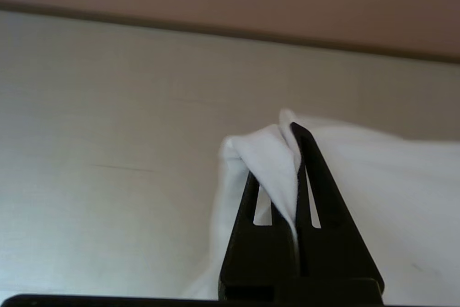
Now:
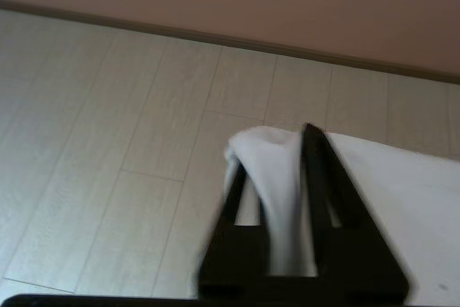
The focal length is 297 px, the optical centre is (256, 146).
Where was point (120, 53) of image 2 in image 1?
[87, 44]
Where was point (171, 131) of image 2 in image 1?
[146, 122]
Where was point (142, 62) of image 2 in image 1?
[112, 53]
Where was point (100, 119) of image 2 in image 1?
[71, 113]
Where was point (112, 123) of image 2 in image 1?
[84, 116]
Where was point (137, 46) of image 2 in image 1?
[106, 37]
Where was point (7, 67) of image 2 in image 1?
out of view
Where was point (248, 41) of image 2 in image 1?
[220, 29]
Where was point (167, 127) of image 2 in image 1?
[142, 118]
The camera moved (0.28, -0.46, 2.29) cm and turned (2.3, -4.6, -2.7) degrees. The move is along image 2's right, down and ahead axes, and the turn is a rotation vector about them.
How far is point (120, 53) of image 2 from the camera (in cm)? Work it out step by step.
Match in image 1: (87, 44)
Lens distortion: small
Without the rotation = (87, 44) rotated by (-2.3, 4.6, 2.7) degrees = (124, 54)
Parallax in x = 124 − 120 = 4 px, too small to triangulate
Estimated depth ≈ 104.5 cm
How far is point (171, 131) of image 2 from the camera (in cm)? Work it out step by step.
Match in image 1: (146, 122)
Lens distortion: small
Without the rotation = (146, 122) rotated by (-2.3, 4.6, 2.7) degrees = (174, 130)
Parallax in x = 174 − 171 = 3 px, too small to triangulate
Estimated depth ≈ 91.9 cm
